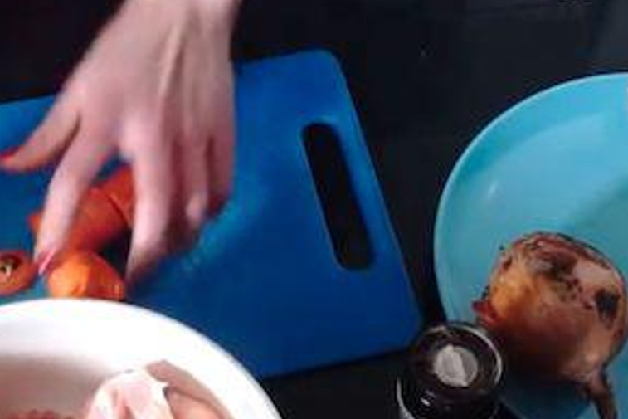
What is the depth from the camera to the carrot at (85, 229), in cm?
71.5
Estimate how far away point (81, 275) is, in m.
0.68
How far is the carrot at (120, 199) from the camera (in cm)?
72.0
